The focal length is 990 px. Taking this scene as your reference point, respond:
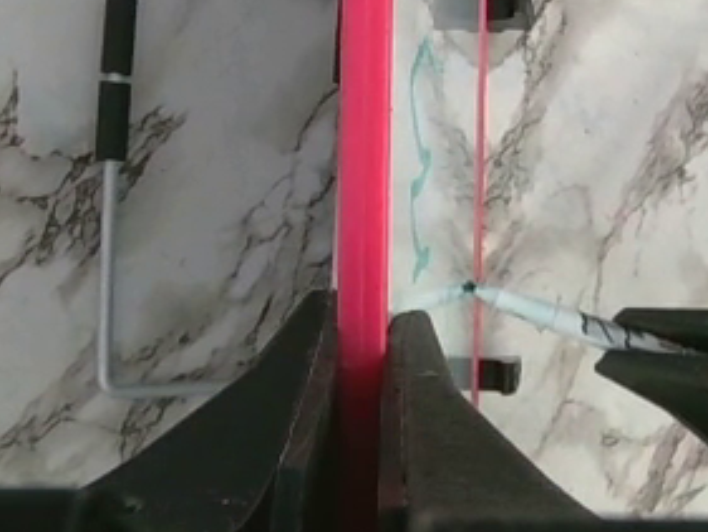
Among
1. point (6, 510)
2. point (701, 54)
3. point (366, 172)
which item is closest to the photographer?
point (6, 510)

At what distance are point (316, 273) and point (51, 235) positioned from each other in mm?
101

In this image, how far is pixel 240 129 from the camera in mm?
359

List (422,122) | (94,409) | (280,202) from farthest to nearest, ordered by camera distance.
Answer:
(422,122) > (280,202) > (94,409)

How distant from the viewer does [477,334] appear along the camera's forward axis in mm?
425

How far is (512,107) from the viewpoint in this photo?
430 mm

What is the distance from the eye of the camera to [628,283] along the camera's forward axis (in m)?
0.477

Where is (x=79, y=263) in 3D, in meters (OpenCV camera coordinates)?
(-0.090, -0.001, 0.331)

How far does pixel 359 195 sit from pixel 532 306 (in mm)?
229

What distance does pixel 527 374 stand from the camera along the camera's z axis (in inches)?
17.51

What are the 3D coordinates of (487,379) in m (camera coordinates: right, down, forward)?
(0.057, 0.047, 0.418)

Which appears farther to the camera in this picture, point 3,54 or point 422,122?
point 422,122

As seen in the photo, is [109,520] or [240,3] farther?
[240,3]

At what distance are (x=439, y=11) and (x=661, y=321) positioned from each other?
161 mm

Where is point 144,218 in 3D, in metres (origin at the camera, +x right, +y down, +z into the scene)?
(-0.071, -0.017, 0.342)

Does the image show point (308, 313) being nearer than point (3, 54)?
Yes

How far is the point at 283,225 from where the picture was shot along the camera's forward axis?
0.371 m

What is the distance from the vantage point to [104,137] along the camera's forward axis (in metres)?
0.329

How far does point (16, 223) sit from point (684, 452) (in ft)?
1.167

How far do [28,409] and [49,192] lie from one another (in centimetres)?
7.0

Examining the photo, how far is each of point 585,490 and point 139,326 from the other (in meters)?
0.239

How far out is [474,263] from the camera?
0.423 meters

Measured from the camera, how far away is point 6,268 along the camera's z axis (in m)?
0.318
